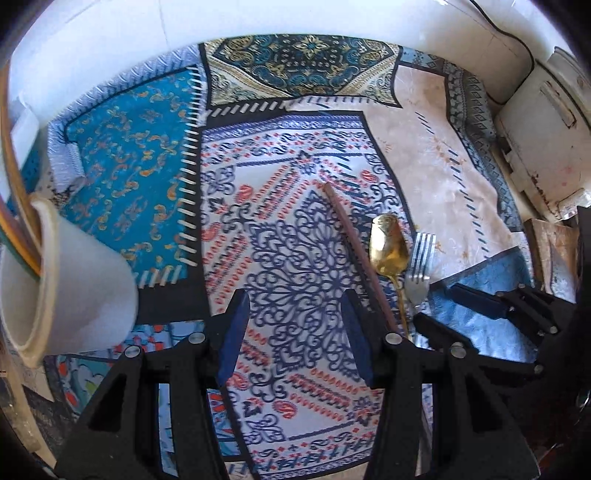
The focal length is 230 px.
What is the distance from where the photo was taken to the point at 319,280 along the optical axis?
15.6 centimetres

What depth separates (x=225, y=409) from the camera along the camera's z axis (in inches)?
4.65

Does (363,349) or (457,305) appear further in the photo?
(457,305)

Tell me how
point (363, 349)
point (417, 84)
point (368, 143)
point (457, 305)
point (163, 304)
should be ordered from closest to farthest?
point (363, 349)
point (163, 304)
point (457, 305)
point (368, 143)
point (417, 84)

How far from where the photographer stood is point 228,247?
0.15 metres

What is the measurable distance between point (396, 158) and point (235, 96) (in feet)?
0.61

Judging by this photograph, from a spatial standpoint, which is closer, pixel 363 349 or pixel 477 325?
pixel 363 349

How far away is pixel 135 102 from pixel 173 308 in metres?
0.26

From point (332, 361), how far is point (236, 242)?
0.11 meters

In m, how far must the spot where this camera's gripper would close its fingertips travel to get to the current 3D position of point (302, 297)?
0.02

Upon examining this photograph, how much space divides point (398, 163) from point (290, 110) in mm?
119

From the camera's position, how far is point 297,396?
0.13 meters

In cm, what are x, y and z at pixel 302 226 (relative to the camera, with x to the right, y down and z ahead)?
(0.5, -0.9, 16.8)

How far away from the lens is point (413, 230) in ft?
0.57

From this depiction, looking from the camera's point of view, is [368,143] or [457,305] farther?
[368,143]

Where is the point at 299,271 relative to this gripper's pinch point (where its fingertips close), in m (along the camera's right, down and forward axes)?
(0.002, -0.011, 0.026)

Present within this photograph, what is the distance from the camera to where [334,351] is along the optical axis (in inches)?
5.54

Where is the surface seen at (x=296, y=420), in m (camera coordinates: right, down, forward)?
(0.000, 0.128, 0.121)

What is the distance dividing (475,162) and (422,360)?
0.993 ft

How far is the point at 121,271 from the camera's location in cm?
12.3

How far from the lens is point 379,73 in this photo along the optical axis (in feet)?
0.74

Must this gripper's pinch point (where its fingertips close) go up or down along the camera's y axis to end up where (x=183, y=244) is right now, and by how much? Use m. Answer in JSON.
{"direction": "up", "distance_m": 0.029}

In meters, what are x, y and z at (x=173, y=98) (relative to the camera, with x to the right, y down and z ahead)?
(-0.147, -0.167, 0.204)

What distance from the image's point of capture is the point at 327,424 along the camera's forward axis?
4.76 inches

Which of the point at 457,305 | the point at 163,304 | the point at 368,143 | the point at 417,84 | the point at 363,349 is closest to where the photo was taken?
the point at 363,349

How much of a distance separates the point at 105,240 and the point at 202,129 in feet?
0.46

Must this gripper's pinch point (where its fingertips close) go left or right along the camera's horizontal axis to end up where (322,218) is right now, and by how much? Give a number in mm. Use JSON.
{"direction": "right", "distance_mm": 20}
